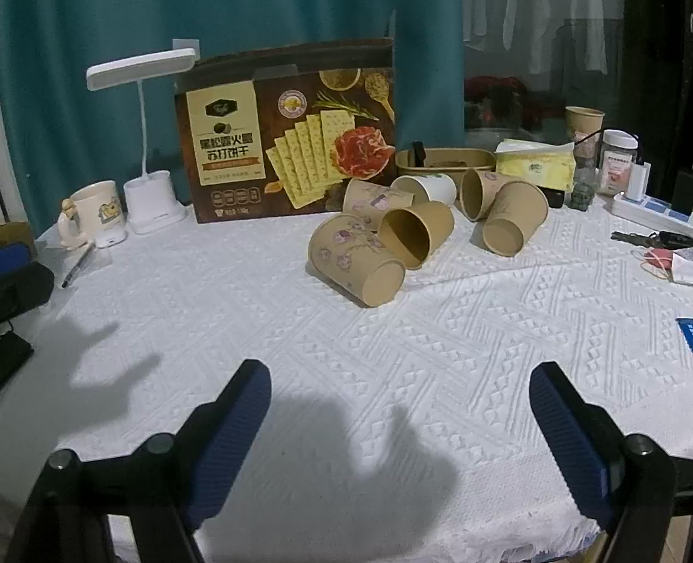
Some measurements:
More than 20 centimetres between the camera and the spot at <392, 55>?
yes
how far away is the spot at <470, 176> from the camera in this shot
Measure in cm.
51.1 centimetres
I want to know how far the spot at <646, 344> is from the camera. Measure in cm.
27.3 centimetres
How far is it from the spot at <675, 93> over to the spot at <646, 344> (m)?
0.953 metres
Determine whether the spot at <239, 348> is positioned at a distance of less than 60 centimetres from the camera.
yes
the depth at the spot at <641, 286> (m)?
0.339 metres
